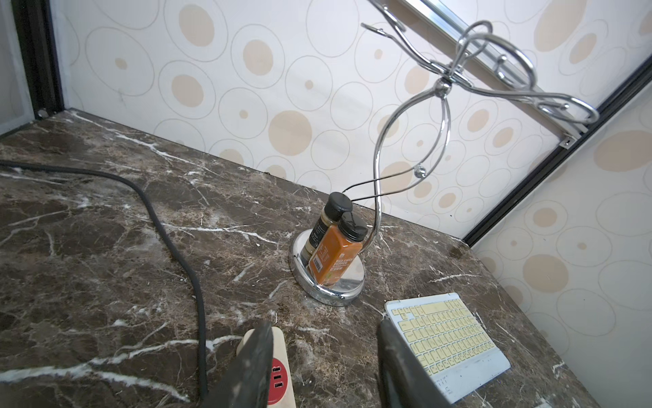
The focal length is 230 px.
Please, the length of the orange spice jar at (340, 245) in centimetres? Reply in plain English. -> About 11.2 cm.
How much jaw opening does the orange spice jar at (340, 245) require in centimetres? Reply in plain English. -> About 5.2 cm, judging by the image.
